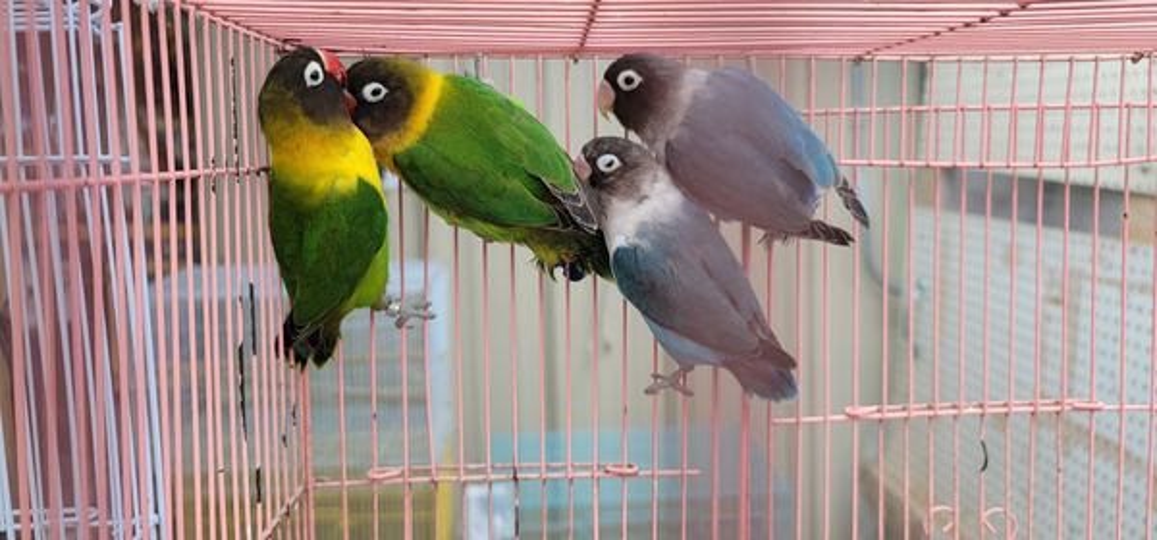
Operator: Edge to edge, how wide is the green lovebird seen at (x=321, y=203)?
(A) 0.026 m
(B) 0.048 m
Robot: B
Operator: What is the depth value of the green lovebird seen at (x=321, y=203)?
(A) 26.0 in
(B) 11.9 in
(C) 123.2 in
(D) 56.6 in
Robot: A
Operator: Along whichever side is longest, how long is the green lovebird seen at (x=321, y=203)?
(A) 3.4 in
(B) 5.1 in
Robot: B
